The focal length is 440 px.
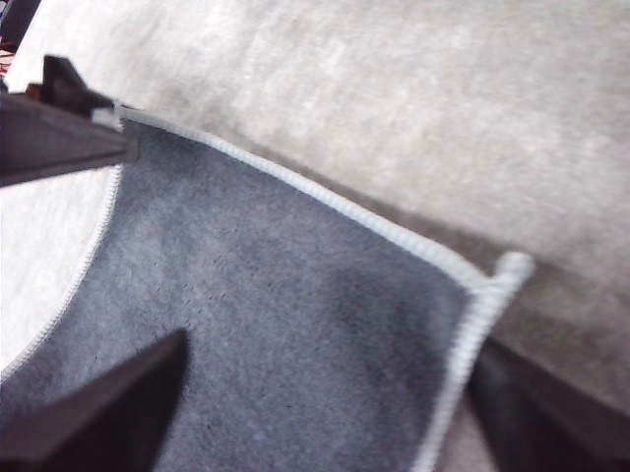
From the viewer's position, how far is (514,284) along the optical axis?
13.0 cm

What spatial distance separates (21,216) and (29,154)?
283mm

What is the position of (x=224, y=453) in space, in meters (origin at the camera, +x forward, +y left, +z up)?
(0.181, 0.040, -0.089)

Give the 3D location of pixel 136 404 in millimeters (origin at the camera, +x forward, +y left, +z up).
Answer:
(94, 39, -36)

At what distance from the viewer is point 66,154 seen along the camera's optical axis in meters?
0.18

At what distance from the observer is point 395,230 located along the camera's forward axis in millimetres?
155

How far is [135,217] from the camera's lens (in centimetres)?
26.9

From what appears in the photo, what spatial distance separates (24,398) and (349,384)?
9.49 inches

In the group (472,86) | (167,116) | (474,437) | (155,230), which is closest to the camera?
(474,437)

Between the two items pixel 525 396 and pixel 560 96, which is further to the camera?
pixel 560 96

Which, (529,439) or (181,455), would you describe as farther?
(181,455)

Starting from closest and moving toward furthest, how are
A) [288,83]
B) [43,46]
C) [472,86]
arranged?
[472,86], [288,83], [43,46]

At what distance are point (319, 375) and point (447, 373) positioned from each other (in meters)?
0.05

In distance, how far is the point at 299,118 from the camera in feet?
0.69

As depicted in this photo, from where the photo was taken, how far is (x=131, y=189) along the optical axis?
274 millimetres

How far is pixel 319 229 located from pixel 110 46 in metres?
0.32

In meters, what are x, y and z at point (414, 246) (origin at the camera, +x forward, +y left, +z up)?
(0.146, -0.030, -0.004)

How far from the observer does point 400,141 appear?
0.559 ft

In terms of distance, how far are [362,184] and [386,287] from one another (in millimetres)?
45

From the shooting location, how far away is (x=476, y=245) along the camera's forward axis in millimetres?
141

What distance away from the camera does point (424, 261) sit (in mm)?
144

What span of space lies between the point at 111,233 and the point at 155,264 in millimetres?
60

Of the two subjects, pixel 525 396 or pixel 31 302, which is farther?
pixel 31 302
